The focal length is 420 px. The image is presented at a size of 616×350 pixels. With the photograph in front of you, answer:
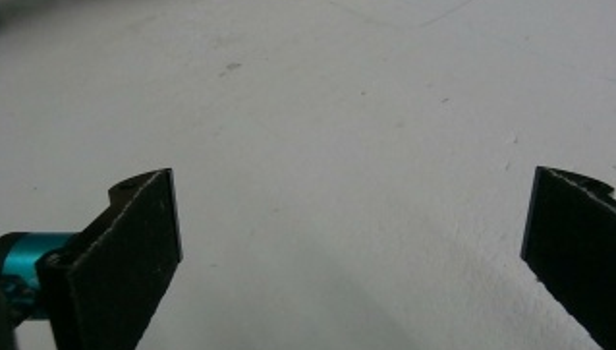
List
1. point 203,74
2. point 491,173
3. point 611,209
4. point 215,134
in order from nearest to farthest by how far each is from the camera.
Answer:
point 611,209 < point 491,173 < point 215,134 < point 203,74

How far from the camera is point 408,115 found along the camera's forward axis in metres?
0.219

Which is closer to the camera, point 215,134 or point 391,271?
point 391,271

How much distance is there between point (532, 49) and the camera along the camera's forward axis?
0.254m

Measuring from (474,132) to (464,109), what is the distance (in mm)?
18

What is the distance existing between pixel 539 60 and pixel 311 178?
16.0 centimetres

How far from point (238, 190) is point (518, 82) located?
0.544ft

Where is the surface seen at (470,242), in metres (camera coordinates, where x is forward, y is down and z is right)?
(0.166, 0.027, 0.064)

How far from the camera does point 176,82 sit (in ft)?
0.820

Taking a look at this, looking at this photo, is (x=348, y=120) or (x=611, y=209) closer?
(x=611, y=209)

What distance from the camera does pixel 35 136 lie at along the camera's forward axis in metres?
0.224

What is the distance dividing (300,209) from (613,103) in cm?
17.4

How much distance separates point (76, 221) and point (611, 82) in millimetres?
282

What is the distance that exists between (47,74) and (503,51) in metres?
0.284

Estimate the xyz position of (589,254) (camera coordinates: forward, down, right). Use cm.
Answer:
(7.9, 1.5, 5.3)

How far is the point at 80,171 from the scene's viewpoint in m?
0.204

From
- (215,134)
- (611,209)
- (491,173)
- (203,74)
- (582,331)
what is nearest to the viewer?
(611,209)

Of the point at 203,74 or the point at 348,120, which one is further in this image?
the point at 203,74

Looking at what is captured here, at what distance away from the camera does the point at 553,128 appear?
8.15 inches

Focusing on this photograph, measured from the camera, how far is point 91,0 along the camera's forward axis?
0.331 m

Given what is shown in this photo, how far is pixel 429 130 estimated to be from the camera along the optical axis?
211 mm

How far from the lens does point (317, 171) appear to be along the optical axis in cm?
19.6

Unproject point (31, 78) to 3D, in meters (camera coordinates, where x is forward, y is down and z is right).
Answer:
(0.262, -0.061, -0.174)
